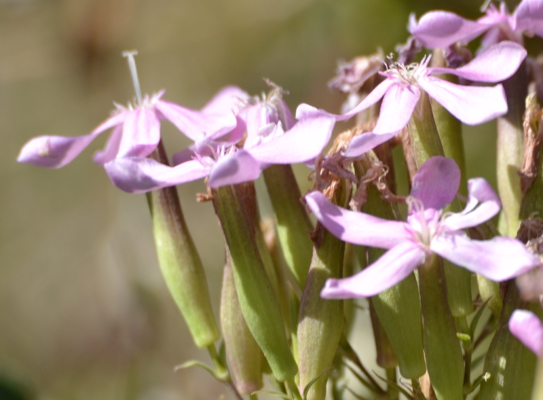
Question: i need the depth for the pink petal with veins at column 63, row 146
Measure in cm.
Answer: 6.3 cm.

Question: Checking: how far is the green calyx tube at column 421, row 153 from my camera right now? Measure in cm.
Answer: 5.5 cm.

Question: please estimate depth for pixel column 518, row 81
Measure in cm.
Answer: 6.4 cm.

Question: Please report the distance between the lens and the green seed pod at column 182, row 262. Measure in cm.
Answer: 6.2 cm.

